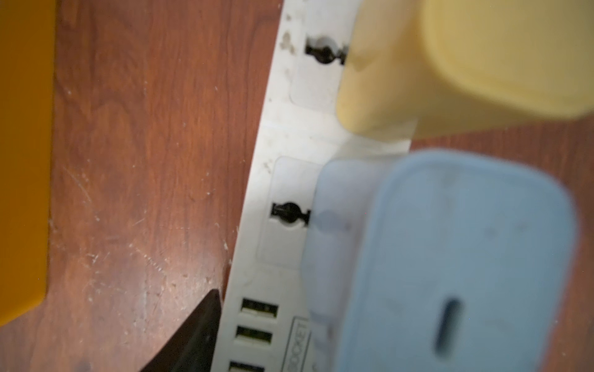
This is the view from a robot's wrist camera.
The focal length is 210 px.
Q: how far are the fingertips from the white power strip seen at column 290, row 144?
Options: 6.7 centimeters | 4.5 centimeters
6.7 centimeters

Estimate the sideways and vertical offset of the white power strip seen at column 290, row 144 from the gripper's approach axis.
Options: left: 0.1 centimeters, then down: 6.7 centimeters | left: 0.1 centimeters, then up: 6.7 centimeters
left: 0.1 centimeters, then up: 6.7 centimeters

